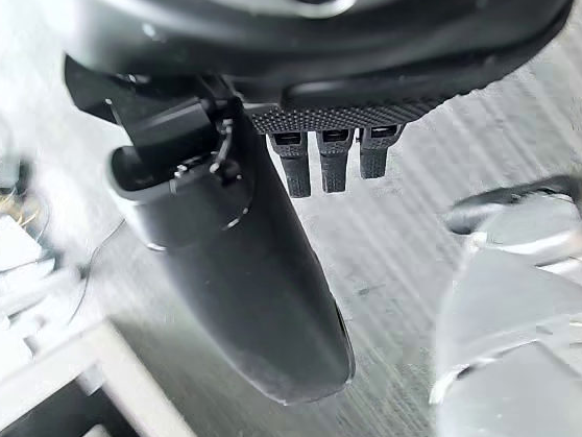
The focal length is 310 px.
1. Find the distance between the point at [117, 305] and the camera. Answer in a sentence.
Relative to the camera, the point at [117, 305] sits at a depth of 107.9 cm.
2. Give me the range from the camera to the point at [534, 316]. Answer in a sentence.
The picture puts the point at [534, 316] at a depth of 23.1 cm.
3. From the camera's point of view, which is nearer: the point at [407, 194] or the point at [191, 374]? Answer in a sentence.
Of the two, the point at [407, 194] and the point at [191, 374], the one nearest the camera is the point at [407, 194].
